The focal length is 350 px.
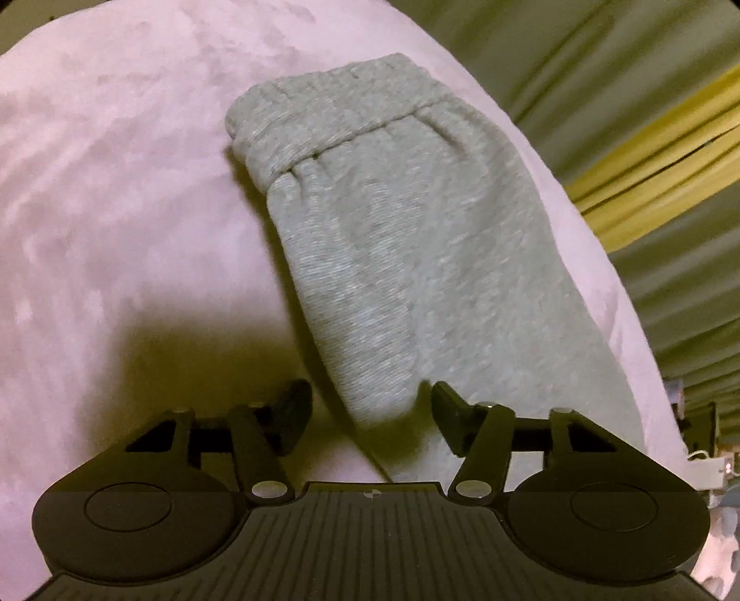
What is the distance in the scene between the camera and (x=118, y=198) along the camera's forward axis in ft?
0.453

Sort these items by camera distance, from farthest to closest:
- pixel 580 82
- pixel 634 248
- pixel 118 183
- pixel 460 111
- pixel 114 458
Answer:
pixel 634 248 > pixel 580 82 > pixel 460 111 > pixel 118 183 > pixel 114 458

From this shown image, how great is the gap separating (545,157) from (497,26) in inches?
18.22

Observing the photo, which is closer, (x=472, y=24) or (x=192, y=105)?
(x=192, y=105)

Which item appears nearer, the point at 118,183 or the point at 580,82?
the point at 118,183

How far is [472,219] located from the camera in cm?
19.3

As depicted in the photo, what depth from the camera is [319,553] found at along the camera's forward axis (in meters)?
0.045

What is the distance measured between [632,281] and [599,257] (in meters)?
0.938

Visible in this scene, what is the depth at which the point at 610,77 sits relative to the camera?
649 millimetres

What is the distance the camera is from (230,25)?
7.93 inches

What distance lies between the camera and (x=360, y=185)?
0.162 m

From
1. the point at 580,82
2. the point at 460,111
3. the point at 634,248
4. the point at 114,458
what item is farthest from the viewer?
the point at 634,248

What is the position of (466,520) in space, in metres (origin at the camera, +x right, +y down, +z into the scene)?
(0.017, 0.038, 0.052)

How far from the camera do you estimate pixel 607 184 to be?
88.8 cm

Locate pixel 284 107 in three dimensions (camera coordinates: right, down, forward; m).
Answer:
(-0.045, -0.103, 0.154)

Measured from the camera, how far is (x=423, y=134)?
0.187 meters

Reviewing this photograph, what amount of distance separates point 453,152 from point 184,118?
0.551 feet

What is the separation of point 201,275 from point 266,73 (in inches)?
6.50

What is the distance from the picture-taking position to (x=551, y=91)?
797mm

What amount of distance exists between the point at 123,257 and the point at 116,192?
3.9 cm

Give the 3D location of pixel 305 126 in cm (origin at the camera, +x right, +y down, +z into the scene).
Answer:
(-3.3, -9.0, 15.4)

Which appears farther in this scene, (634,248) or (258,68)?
(634,248)

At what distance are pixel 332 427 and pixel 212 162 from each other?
0.522 ft
